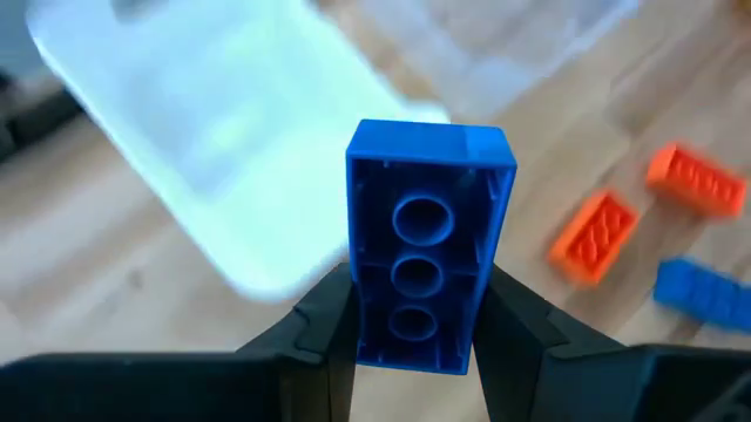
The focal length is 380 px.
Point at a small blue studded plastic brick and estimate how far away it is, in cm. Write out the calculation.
Location: (699, 291)
Opposite edges: (697, 318), (715, 272)
Size in the image = √((715 − 697)² + (318 − 272)²) = 49 px
Real size ≈ 3.5 cm
Depth = focal length × real size / size in the image = 380 × 3.5 / 49 = 27.1 cm
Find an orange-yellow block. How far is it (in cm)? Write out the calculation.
Location: (584, 251)
Opposite edges: (572, 220), (617, 254)
Size in the image = √((617 − 572)² + (254 − 220)²) = 56 px
Real size ≈ 3.7 cm
Depth = focal length × real size / size in the image = 380 × 3.7 / 56 = 25.1 cm
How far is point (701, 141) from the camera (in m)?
0.319
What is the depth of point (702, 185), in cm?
28.6
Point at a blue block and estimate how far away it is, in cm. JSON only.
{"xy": [431, 171], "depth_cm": 7.8}
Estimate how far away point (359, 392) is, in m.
0.246
